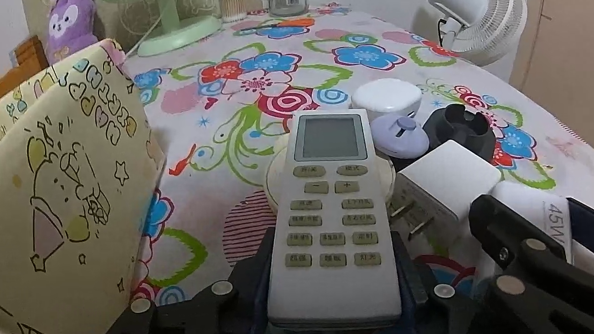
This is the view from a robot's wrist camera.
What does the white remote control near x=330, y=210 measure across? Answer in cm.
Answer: Around 4.3 centimetres
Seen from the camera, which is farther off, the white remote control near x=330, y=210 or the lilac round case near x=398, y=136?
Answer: The lilac round case
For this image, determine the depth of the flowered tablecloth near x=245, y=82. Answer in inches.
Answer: Around 10.5 inches
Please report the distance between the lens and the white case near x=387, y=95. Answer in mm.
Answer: Around 199 millimetres
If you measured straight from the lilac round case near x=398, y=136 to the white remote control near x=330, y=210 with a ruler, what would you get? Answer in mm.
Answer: Around 76 millimetres
